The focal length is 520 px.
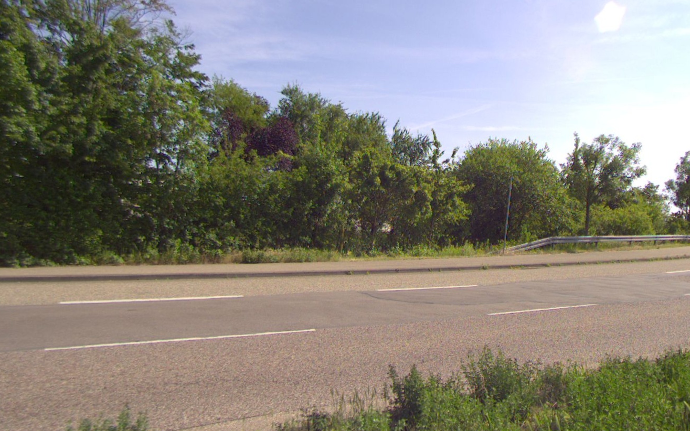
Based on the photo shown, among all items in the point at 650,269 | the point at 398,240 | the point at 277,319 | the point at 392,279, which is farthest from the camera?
the point at 398,240

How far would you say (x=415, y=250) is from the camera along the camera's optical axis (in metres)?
21.7

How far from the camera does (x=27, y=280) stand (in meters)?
11.4

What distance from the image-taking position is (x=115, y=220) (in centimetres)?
1616

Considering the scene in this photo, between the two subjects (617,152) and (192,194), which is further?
(617,152)

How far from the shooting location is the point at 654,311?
827 centimetres

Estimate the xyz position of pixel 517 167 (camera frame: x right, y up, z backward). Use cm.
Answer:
(1011, 272, -2954)

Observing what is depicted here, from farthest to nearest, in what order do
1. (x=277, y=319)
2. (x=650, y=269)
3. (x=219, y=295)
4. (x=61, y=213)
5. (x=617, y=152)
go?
1. (x=617, y=152)
2. (x=650, y=269)
3. (x=61, y=213)
4. (x=219, y=295)
5. (x=277, y=319)

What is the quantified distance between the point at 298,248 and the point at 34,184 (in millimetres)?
7659

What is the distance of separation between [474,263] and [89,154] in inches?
478

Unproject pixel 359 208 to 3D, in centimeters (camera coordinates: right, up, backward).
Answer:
(68, 30, -2308)

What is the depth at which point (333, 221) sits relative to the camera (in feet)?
64.3

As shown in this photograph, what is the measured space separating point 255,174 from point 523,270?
376 inches

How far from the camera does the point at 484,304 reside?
8.90m

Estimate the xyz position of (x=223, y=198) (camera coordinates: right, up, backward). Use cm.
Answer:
(-397, 53, -1771)

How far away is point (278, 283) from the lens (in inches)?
463

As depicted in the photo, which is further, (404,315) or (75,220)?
(75,220)

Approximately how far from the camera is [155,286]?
10.9 metres

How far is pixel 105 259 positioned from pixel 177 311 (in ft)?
28.6

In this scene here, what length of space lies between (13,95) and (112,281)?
5574 mm

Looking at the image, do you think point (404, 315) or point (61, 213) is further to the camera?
point (61, 213)

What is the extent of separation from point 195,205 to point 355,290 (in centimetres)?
832

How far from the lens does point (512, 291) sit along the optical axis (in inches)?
430
